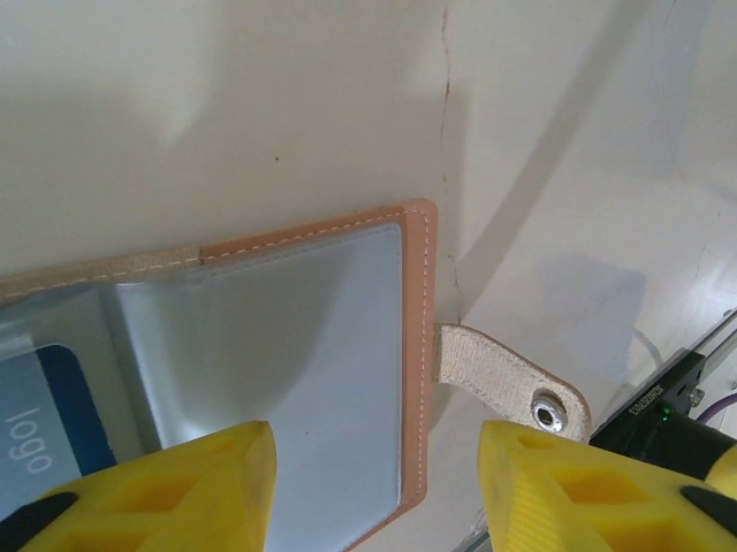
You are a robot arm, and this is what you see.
Operator: Say whether the arm needs to shift left or right to align with the blue credit card.
Robot: left
Operator: Is the gripper to the left of the card holder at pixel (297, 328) in the image?
Robot: no
Operator: How much should the hand move up or down, in its own frame, to line up with the card holder?
Robot: up by 20mm
